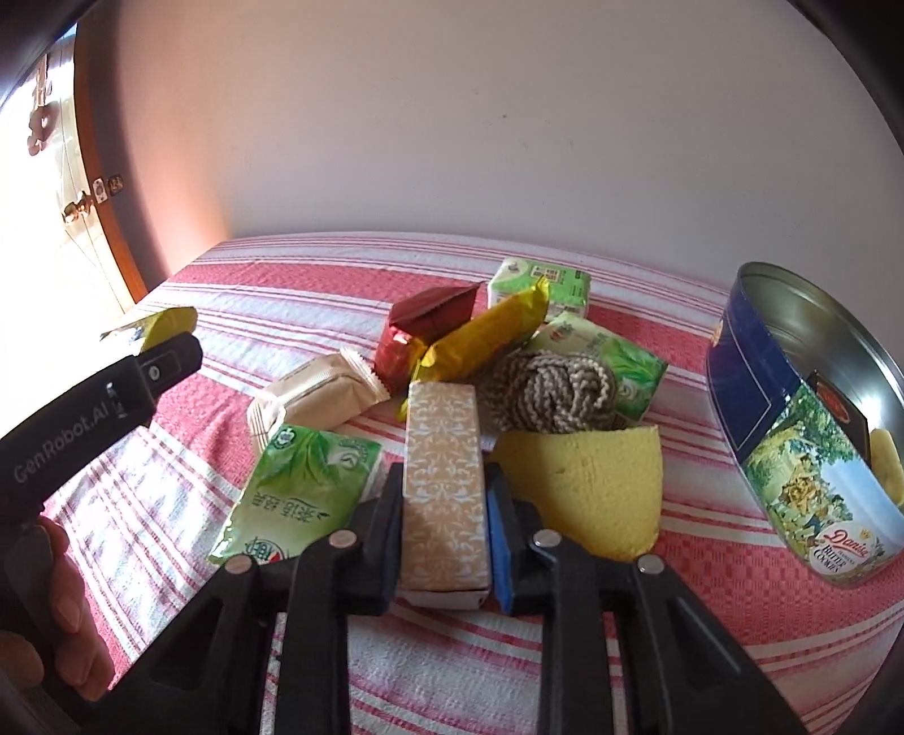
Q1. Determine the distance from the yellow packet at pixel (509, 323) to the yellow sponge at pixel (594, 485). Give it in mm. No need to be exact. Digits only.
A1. 79

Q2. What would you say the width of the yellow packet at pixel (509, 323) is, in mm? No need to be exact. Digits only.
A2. 19

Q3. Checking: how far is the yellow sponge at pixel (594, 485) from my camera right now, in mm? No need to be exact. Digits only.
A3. 115

